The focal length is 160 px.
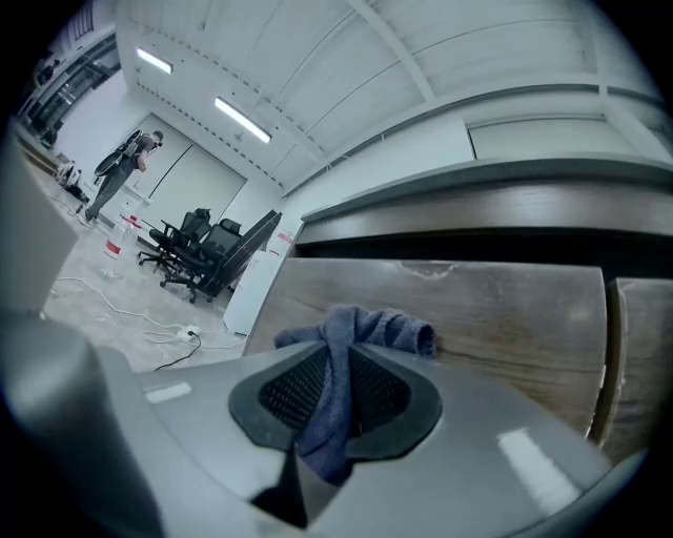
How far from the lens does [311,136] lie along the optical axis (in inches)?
80.51

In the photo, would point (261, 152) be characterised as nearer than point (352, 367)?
No

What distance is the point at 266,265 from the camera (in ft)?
4.65

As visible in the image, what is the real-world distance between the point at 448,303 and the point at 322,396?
10.7cm

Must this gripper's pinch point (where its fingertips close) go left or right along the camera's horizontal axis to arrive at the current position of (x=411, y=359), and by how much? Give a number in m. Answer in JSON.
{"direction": "right", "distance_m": 0.044}

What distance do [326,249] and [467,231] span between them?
6.80 inches

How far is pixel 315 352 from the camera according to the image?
92 mm

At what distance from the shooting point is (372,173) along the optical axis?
53.30 inches

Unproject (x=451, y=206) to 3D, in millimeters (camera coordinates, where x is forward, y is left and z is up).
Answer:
(111, -90, 49)

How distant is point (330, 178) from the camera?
2087mm

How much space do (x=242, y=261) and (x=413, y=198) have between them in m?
2.55

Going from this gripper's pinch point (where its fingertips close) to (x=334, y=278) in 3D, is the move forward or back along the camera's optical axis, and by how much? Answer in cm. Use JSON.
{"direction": "forward", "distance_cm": 6.3}

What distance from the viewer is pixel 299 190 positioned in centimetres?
305.9

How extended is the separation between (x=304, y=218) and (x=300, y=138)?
256.7cm

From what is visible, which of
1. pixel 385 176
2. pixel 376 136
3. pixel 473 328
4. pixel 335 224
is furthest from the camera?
pixel 376 136

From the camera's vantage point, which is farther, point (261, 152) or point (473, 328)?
point (261, 152)

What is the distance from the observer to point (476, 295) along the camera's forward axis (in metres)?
0.08

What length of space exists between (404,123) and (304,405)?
2265 millimetres

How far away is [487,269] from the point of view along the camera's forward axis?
79 mm

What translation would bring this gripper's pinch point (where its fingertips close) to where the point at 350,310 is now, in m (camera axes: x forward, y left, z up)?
(0.004, -0.013, 0.021)

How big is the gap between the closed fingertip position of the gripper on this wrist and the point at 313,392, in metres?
0.04

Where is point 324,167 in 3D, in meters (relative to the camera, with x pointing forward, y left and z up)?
(2.362, 0.307, 1.631)

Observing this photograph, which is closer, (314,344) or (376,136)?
(314,344)

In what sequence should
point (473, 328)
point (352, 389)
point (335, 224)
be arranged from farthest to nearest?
point (335, 224) → point (352, 389) → point (473, 328)

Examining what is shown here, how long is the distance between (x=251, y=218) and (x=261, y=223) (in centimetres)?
120.1

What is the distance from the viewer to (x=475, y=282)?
0.08 metres

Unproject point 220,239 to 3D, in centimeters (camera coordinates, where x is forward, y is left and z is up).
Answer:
(181.0, 165.9, 36.3)
